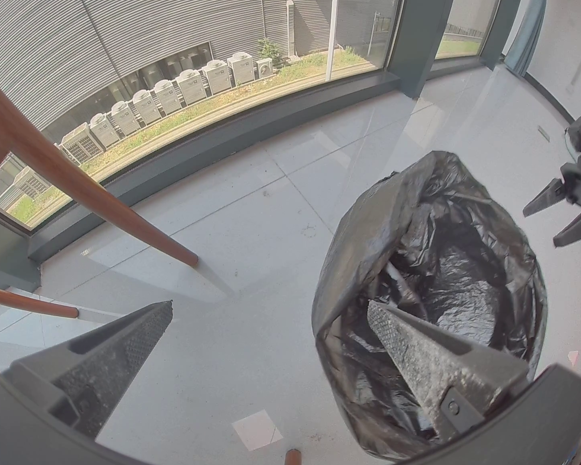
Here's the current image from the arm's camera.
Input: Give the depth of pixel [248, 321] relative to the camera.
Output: Roughly 37.1 cm.
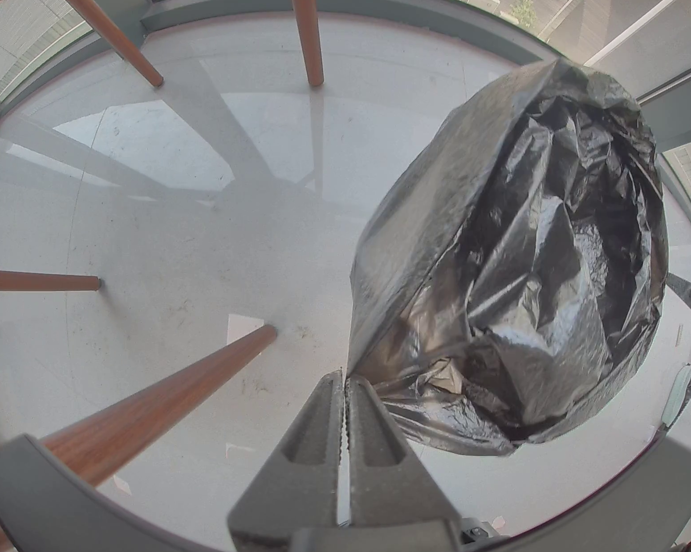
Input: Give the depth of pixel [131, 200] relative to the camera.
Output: Roughly 31.1 cm.
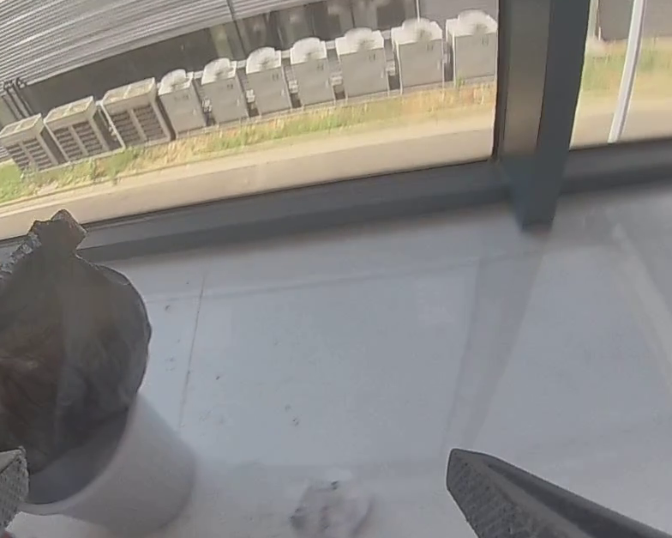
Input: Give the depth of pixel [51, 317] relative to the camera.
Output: Roughly 34.1 cm.
